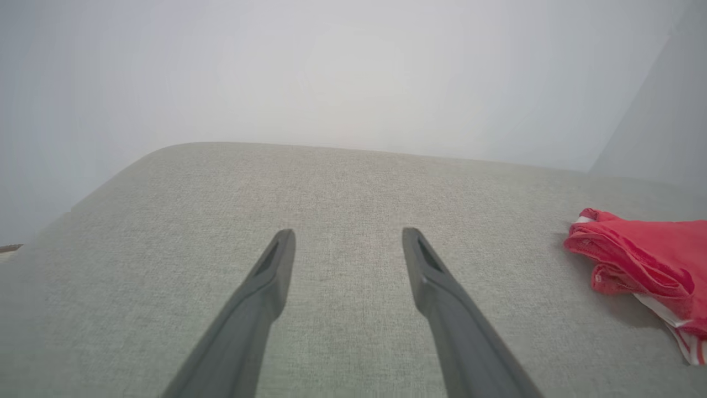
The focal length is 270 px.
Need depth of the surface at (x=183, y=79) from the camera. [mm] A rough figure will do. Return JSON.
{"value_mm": 559}
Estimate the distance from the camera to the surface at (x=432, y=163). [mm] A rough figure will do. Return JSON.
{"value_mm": 417}
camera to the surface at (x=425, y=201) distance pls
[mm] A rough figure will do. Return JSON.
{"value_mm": 323}
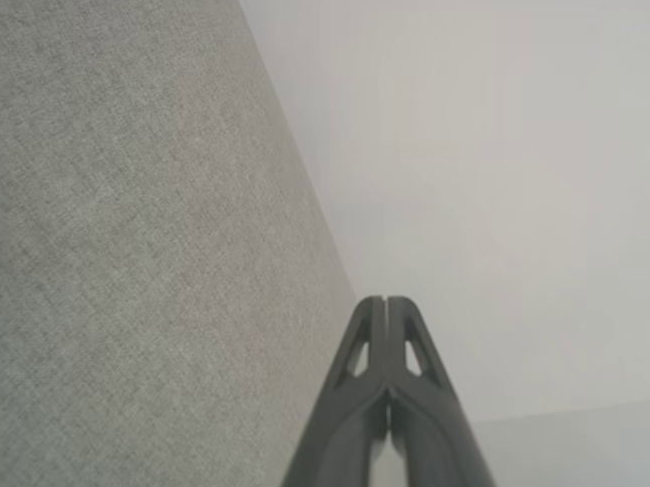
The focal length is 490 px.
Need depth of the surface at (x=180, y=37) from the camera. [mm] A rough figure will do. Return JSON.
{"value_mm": 273}
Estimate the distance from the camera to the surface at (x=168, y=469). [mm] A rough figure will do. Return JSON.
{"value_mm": 204}
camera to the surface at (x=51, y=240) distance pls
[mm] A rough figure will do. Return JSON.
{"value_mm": 176}
